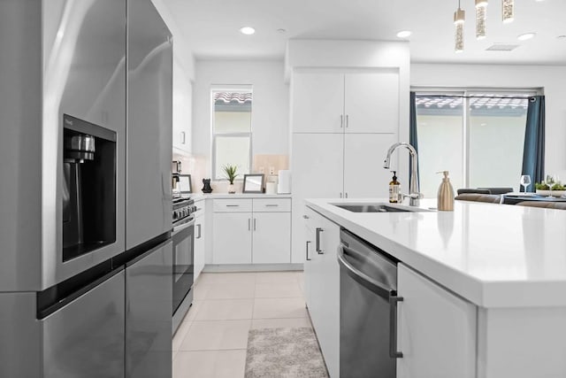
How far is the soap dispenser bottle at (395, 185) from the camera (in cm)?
215.8
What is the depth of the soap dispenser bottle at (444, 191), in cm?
155.2
